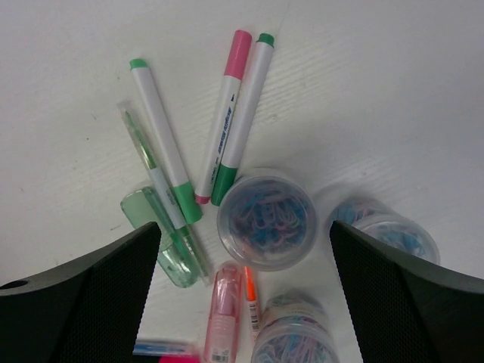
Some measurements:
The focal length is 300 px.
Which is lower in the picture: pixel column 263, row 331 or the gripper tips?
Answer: Pixel column 263, row 331
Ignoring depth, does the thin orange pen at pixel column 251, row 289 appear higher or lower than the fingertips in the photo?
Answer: Lower
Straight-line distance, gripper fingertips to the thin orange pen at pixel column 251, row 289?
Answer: Roughly 10.2cm
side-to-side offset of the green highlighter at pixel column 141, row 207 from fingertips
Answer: Left by 7.7cm
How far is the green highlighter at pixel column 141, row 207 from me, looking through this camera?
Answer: Roughly 22.0cm
